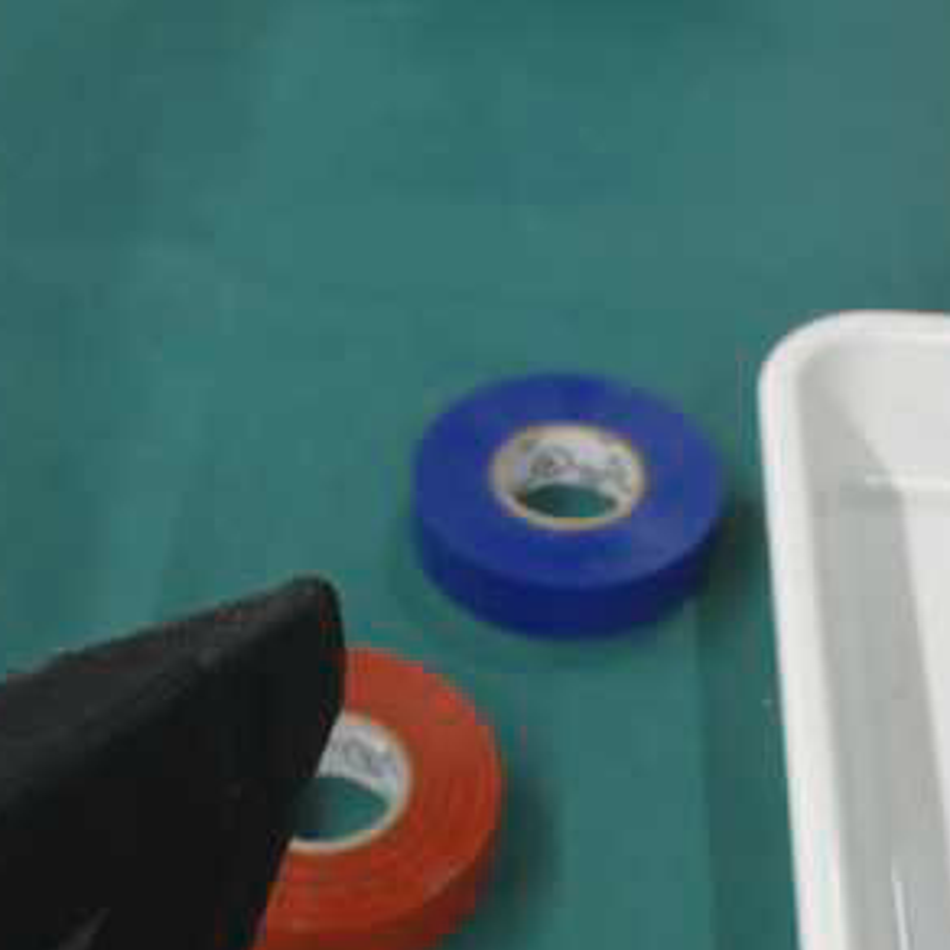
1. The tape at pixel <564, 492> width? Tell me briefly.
A grasp on the tape at pixel <564, 492> requires a jaw opening of about 7.0 cm.
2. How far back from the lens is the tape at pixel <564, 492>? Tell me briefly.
The tape at pixel <564, 492> sits 51.2 cm from the camera.
